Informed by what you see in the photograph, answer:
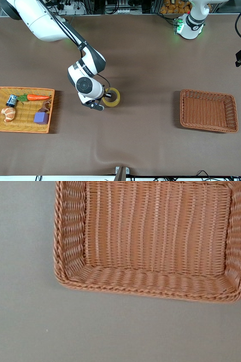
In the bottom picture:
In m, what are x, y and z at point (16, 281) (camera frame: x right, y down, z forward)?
(-0.201, 0.019, 0.695)

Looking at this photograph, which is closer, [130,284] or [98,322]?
[130,284]

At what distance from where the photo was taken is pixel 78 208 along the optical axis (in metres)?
0.628

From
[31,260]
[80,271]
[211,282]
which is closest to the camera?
[211,282]

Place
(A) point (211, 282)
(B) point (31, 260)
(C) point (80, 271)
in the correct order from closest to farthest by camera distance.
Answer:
(A) point (211, 282) → (C) point (80, 271) → (B) point (31, 260)

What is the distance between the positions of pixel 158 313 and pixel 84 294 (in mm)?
151

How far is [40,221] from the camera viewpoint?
667 mm

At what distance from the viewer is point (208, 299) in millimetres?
563

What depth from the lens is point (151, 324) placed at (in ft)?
2.142

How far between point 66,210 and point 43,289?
0.174 m

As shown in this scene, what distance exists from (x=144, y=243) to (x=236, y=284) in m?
0.186

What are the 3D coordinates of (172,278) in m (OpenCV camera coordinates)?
(0.097, 0.013, 0.611)

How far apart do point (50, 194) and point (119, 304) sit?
0.247 metres

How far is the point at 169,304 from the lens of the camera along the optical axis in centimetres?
64.0

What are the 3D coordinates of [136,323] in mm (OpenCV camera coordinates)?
(33, 101, 659)

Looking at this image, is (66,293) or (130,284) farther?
(66,293)

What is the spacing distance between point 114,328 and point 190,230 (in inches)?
9.63

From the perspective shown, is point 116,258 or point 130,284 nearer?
point 130,284

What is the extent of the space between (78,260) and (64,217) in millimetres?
88

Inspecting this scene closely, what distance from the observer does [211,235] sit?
600 mm

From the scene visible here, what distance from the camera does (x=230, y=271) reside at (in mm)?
587

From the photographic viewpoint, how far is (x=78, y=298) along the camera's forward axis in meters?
0.675

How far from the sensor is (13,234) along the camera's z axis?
68.2 cm
